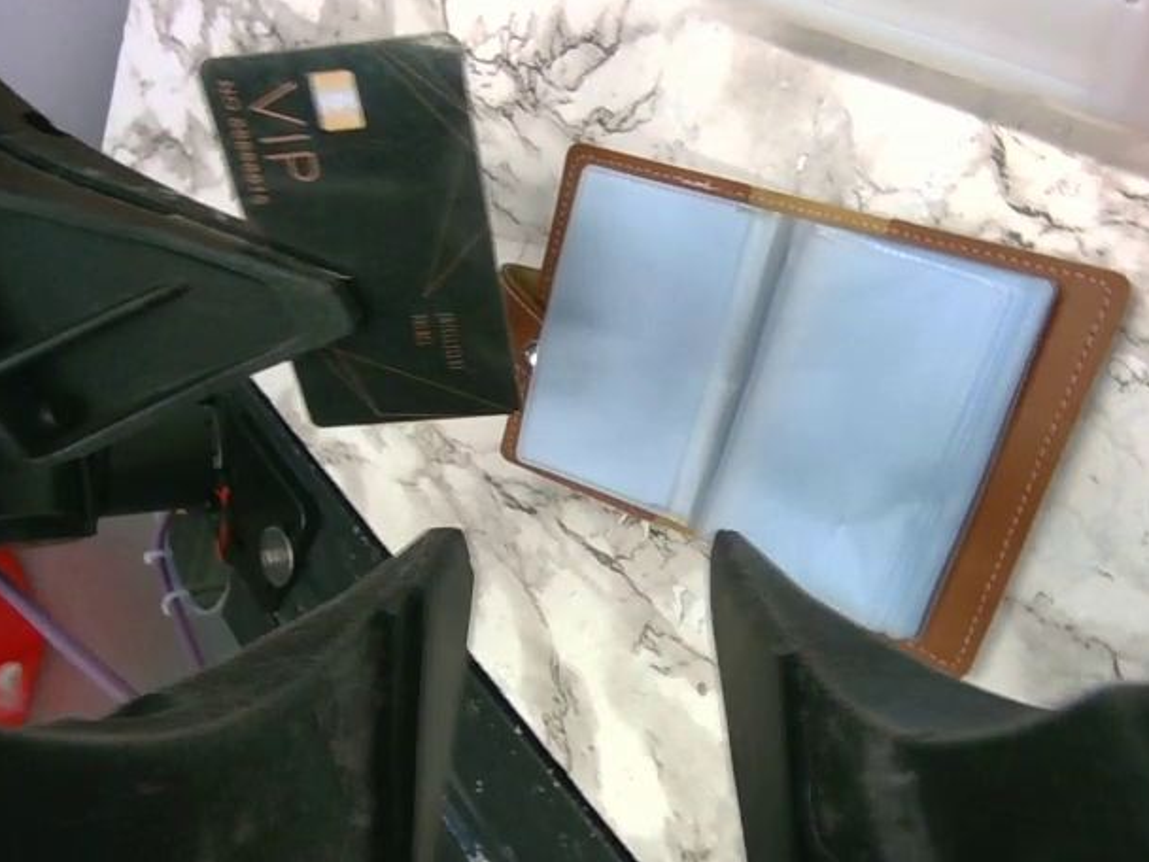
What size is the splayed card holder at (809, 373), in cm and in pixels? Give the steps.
Real size ~ 14.9 cm
Edge pixels: (547, 261), (1049, 479)
Apparent size = sqrt((1049 - 547)**2 + (479 - 261)**2) = 547 px
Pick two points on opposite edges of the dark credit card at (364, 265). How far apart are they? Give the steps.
Real size ~ 8.2 cm
Edge pixels: (328, 47), (390, 420)
Apparent size = sqrt((390 - 328)**2 + (420 - 47)**2) = 378 px
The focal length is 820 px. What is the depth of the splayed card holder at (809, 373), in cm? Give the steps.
Depth = focal length * real size / apparent size = 820 * 14.9 / 547 = 22.3 cm
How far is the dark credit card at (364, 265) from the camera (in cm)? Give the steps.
Depth = focal length * real size / apparent size = 820 * 8.2 / 378 = 17.8 cm
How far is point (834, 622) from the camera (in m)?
0.097
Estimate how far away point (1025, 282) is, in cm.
18.6
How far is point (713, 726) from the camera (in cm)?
25.6
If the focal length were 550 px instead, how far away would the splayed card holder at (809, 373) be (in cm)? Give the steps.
Depth = focal length * real size / apparent size = 550 * 14.9 / 547 = 15.0 cm
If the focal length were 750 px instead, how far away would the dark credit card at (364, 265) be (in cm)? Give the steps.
Depth = focal length * real size / apparent size = 750 * 8.2 / 378 = 16.3 cm
